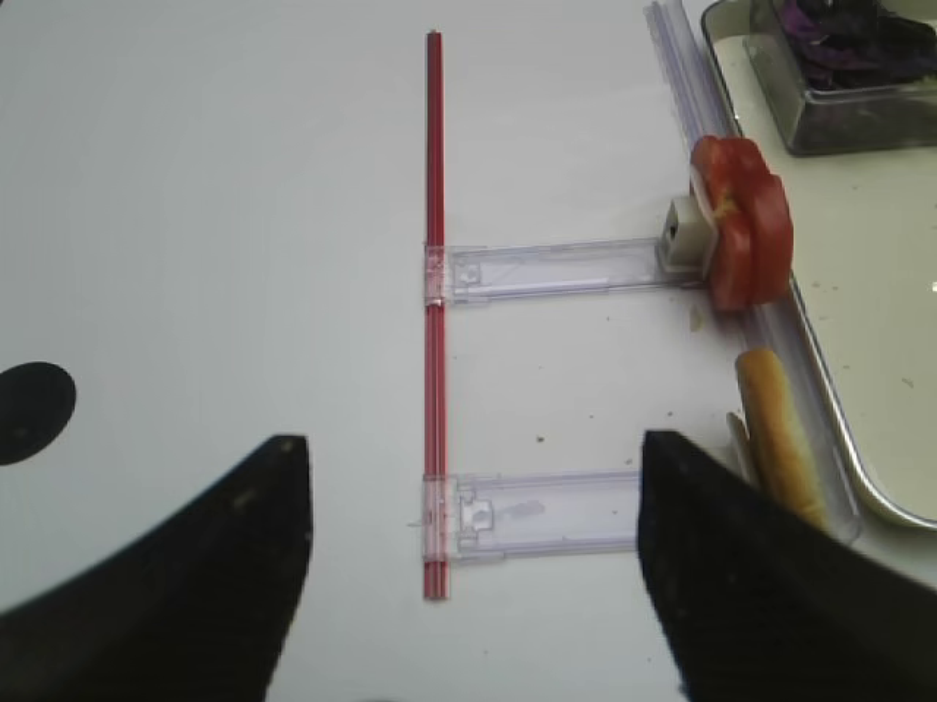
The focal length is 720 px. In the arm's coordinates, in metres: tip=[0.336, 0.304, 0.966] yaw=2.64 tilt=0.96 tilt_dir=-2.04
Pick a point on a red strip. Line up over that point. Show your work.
Red strip: at (434, 571)
Going straight down, the gripper lands at: (492, 666)
Offset right in the image: about -0.025 m
Offset up in the image: about 0.039 m
Image right, in the arm's axes = (cos(yaw), sin(yaw)) = (cos(2.64), sin(2.64)) = (-0.877, 0.481)
Image up, in the arm's axes = (-sin(yaw), cos(yaw)) = (-0.481, -0.877)
Move = offset right * image right + offset up * image up = -0.025 * (-0.877, 0.481) + 0.039 * (-0.481, -0.877) = (0.003, -0.046) m
New position = tip + move = (0.336, 0.304) + (0.003, -0.046) = (0.339, 0.258) m
Length of the move = sqrt(0.003^2 + (-0.046)^2) = 0.046 m
Lined up to begin with (within 0.02 m)? 0.046 >= 0.02, so no
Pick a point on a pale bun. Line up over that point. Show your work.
Pale bun: at (785, 467)
Going straight down, the gripper lands at: (492, 666)
Offset right in the image: about 0.104 m
Offset up in the image: about 0.050 m
Image right, in the arm's axes = (cos(yaw), sin(yaw)) = (cos(2.64), sin(2.64)) = (-0.877, 0.481)
Image up, in the arm's axes = (-sin(yaw), cos(yaw)) = (-0.481, -0.877)
Move = offset right * image right + offset up * image up = 0.104 * (-0.877, 0.481) + 0.050 * (-0.481, -0.877) = (-0.115, 0.006) m
New position = tip + move = (0.336, 0.304) + (-0.115, 0.006) = (0.221, 0.310) m
Length of the move = sqrt((-0.115)^2 + 0.006^2) = 0.115 m
Lined up to begin with (within 0.02 m)? 0.115 >= 0.02, so no
